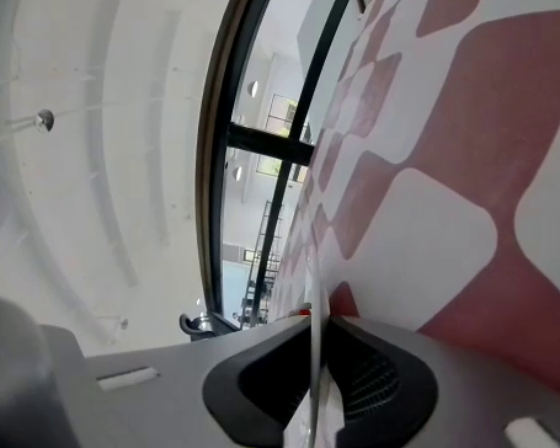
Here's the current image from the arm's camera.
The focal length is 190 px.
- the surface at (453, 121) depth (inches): 2
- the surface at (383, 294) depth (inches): 3
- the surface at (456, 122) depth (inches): 2
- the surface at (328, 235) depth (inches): 8
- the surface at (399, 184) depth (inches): 3
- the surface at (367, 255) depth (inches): 4
